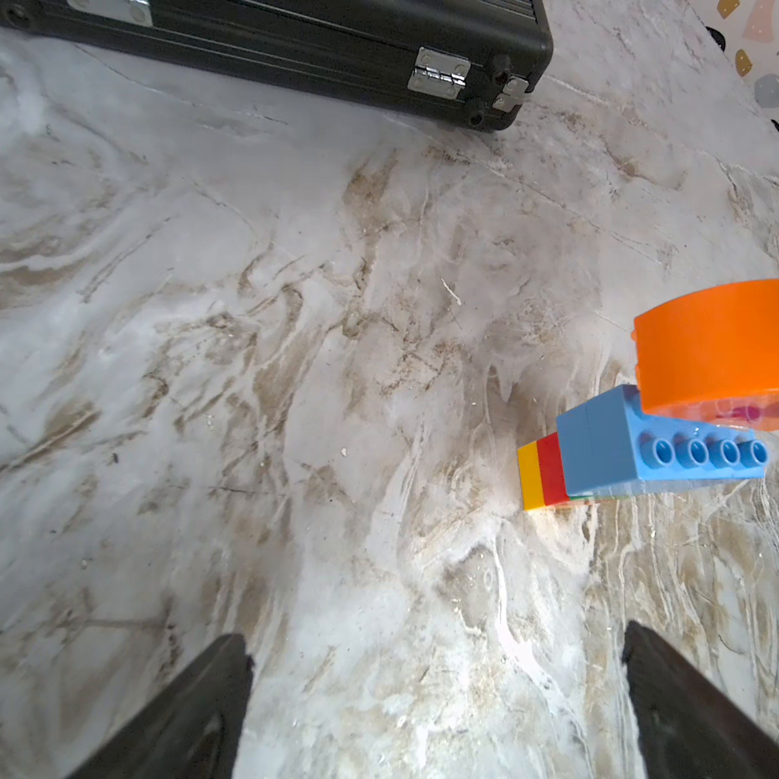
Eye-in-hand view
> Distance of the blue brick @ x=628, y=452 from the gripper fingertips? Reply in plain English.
The Euclidean distance from the gripper fingertips to the blue brick @ x=628, y=452 is 8.9 centimetres.
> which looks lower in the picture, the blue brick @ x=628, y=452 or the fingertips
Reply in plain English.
In the picture, the fingertips appear lower than the blue brick @ x=628, y=452.
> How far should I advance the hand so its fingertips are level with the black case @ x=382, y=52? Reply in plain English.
The forward offset of the black case @ x=382, y=52 from the gripper's fingertips along the gripper's axis is 23.2 centimetres.
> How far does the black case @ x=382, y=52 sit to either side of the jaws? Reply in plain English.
With respect to the gripper tips, the lateral displacement of the black case @ x=382, y=52 is 3.0 centimetres to the left.
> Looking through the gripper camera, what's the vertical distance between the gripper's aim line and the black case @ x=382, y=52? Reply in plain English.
In end-effector coordinates, the vertical delta from the gripper's pointing axis to the black case @ x=382, y=52 is 14.0 centimetres up.
